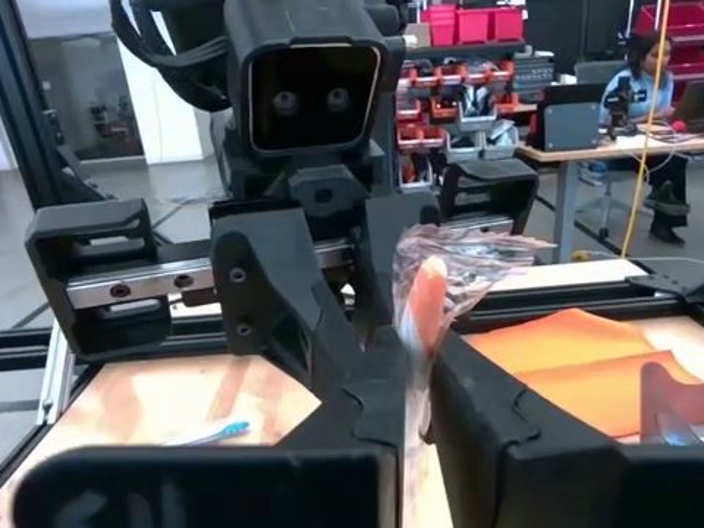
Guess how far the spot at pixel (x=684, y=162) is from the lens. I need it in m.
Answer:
2.71
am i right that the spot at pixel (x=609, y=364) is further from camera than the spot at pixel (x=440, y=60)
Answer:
No.
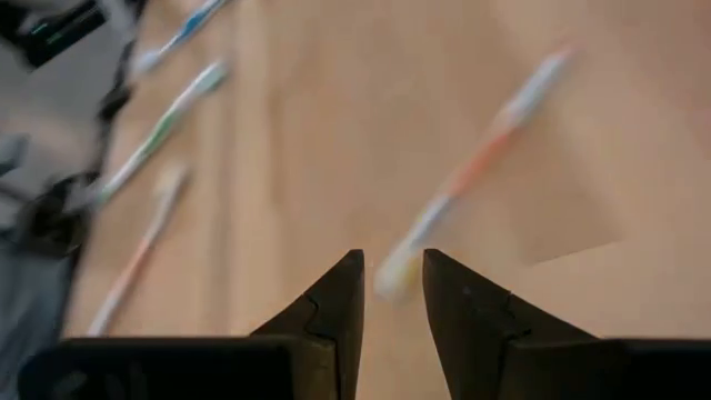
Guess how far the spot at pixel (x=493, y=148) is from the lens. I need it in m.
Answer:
0.22
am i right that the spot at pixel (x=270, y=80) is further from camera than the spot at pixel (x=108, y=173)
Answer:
No.
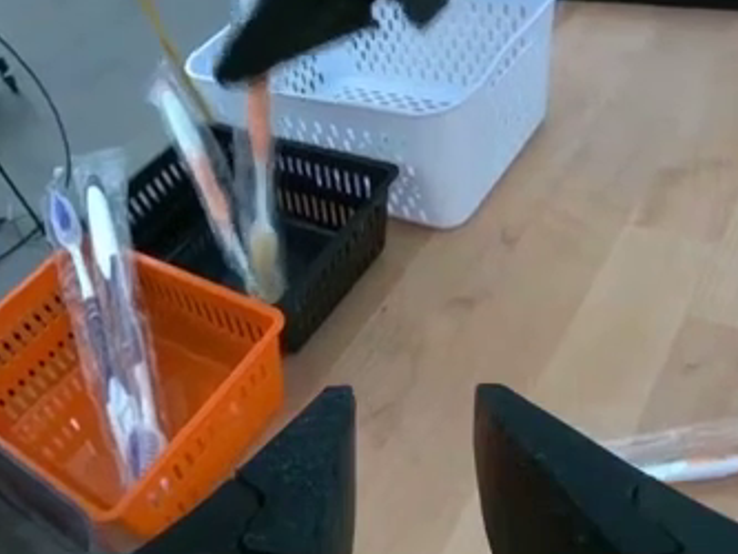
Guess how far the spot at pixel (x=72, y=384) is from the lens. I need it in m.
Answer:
0.37
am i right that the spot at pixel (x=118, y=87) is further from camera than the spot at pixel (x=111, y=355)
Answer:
Yes.
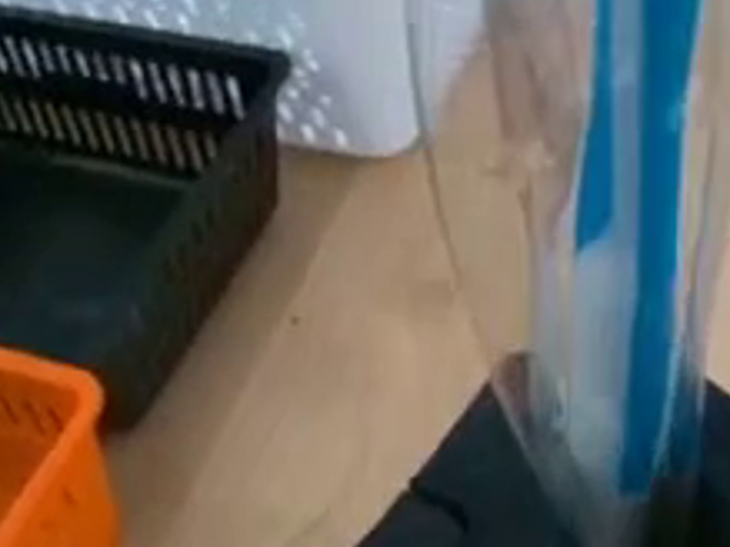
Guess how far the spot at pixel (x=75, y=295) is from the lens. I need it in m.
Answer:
0.34
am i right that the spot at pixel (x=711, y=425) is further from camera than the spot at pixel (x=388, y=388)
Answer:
No.
